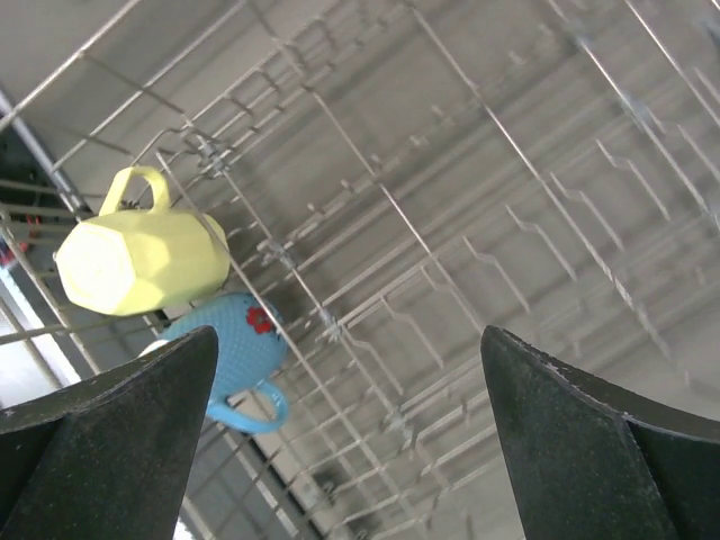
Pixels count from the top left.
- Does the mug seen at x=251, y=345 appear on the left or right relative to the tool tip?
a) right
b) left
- b
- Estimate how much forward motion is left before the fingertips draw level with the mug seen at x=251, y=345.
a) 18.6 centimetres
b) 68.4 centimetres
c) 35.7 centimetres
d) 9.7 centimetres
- d
